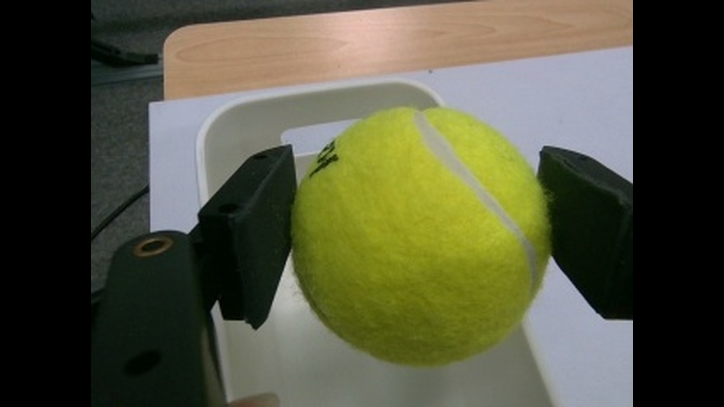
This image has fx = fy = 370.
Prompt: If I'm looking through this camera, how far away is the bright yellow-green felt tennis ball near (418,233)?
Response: around 6.5 cm

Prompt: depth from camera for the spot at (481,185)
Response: around 6.7 cm

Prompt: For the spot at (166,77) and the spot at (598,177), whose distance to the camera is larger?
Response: the spot at (166,77)

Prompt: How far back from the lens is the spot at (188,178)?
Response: around 24.3 cm

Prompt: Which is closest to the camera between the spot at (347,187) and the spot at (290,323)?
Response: the spot at (347,187)

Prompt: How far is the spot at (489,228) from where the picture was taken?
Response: around 6.5 cm

